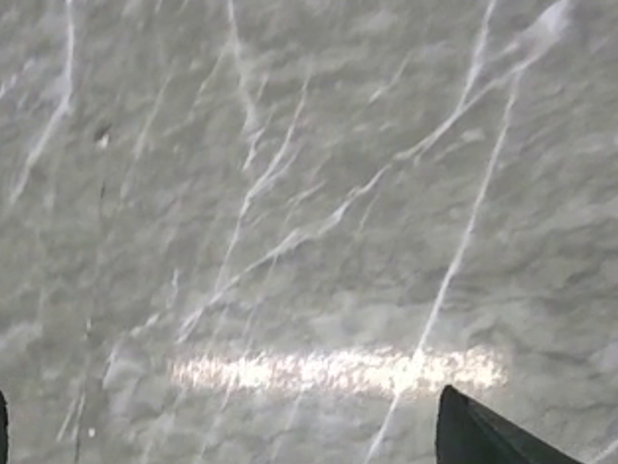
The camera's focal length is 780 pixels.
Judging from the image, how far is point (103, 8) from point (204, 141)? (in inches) 4.7 inches
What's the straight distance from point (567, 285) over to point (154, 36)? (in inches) 10.1 inches
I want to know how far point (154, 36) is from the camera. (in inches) 16.9 inches
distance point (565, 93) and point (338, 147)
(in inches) 3.8 inches
